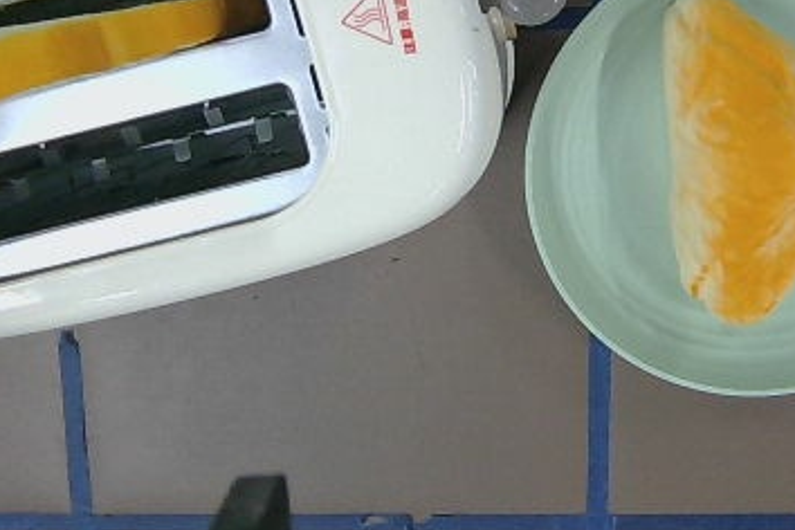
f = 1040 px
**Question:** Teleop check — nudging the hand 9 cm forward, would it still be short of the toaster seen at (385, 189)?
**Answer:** Yes

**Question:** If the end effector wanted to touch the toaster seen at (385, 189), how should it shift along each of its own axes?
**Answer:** 4.6 cm to the left, 2.2 cm up and 14.8 cm forward

